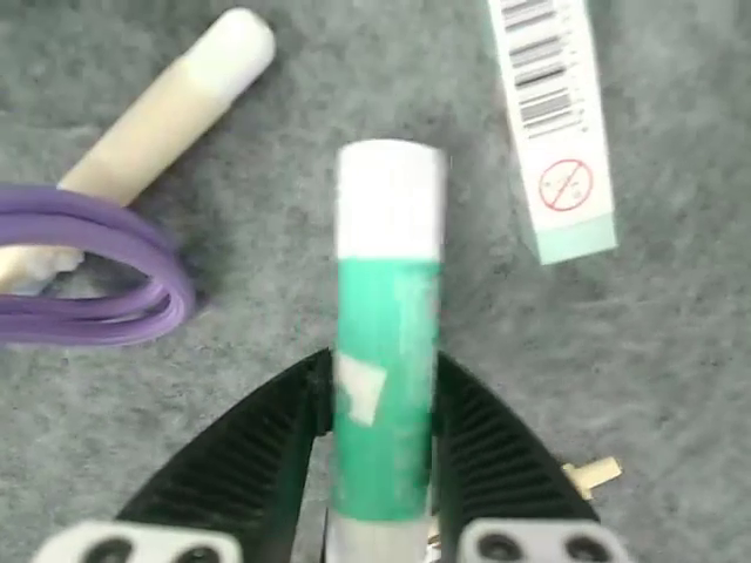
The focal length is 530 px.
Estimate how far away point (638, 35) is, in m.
0.11
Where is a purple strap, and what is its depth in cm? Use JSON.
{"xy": [38, 214], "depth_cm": 9.7}
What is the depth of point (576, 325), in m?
0.14
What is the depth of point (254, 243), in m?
0.13
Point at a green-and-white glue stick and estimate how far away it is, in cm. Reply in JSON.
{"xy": [392, 181], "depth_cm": 10.4}
